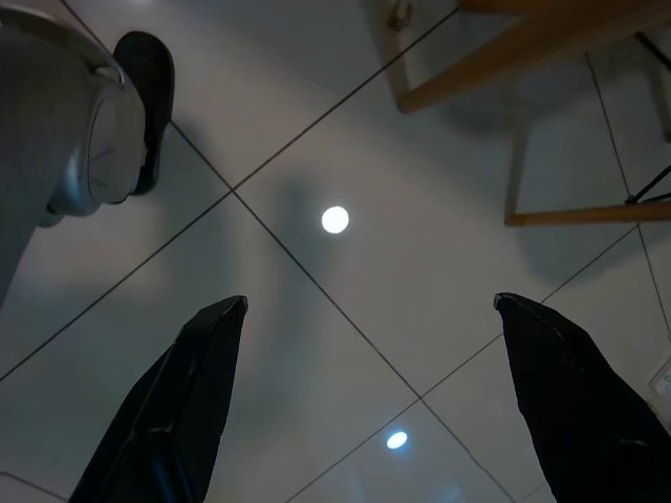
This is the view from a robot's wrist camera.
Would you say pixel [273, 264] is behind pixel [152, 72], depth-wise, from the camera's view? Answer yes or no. Yes.
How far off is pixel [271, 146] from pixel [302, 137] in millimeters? Approx. 49 mm.
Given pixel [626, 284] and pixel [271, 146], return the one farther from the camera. Pixel [626, 284].
